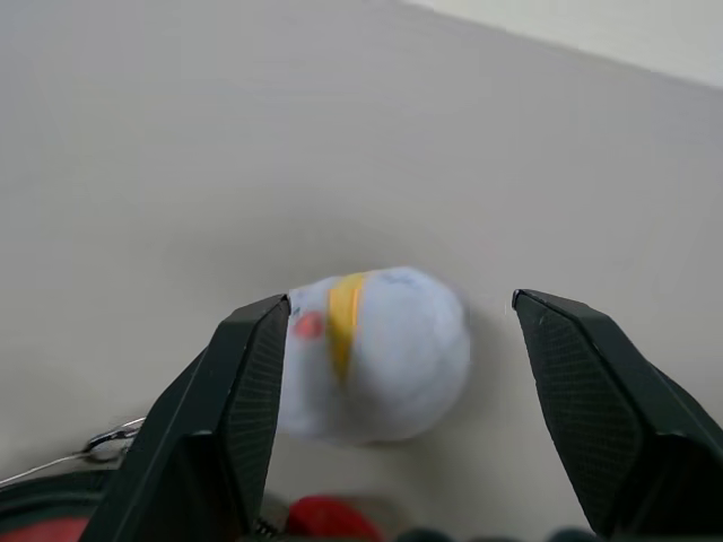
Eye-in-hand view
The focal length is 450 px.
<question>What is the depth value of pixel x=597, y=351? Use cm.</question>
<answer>7.1 centimetres.</answer>
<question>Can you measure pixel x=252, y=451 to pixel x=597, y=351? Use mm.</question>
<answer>58 millimetres.</answer>
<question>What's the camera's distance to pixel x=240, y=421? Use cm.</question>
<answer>6.7 centimetres.</answer>
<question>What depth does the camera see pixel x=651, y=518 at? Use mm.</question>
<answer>63 millimetres.</answer>
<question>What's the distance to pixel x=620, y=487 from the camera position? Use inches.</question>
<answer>2.6 inches.</answer>
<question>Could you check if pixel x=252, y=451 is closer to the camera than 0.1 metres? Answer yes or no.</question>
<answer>Yes.</answer>
